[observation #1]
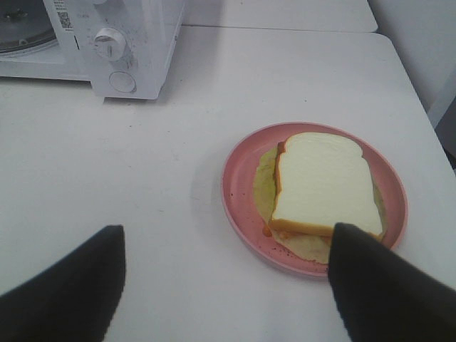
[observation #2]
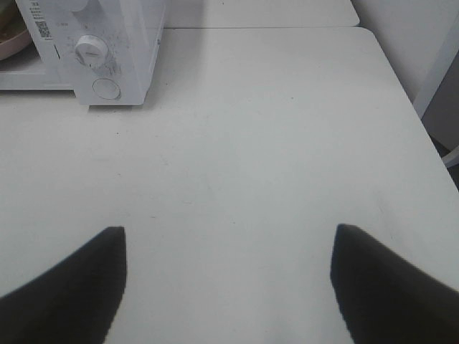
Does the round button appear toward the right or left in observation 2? left
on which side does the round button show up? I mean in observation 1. left
